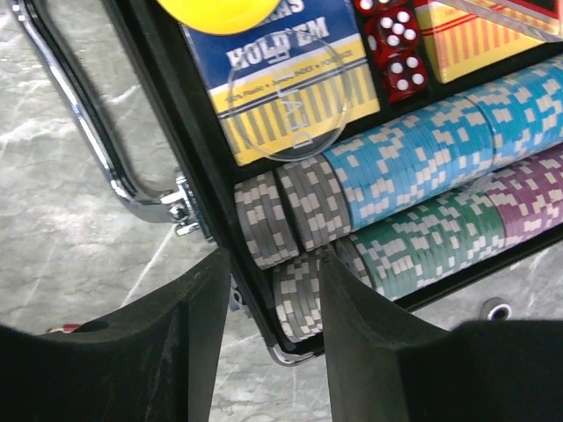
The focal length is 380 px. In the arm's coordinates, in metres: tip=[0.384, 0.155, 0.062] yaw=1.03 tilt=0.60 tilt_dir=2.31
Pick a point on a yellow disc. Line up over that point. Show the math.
Yellow disc: pixel (227, 17)
Spot straight below the gripper: (270, 250)
Offset right in the image ~ -0.013 m
Offset up in the image ~ 0.087 m
Image right, in the arm's axes = (cos(yaw), sin(yaw)) = (cos(1.03), sin(1.03)) = (0.515, 0.857)
Image up, in the arm's axes = (-sin(yaw), cos(yaw)) = (-0.857, 0.515)
Move = offset right * image right + offset up * image up = -0.013 * (0.515, 0.857) + 0.087 * (-0.857, 0.515) = (-0.081, 0.034) m
New position = tip + move = (0.384, 0.155) + (-0.081, 0.034) = (0.303, 0.189) m
Length of the move = sqrt((-0.081)**2 + 0.034**2) = 0.088 m
Lined up to begin with (within 0.02 m)? 0.088 >= 0.02, so no
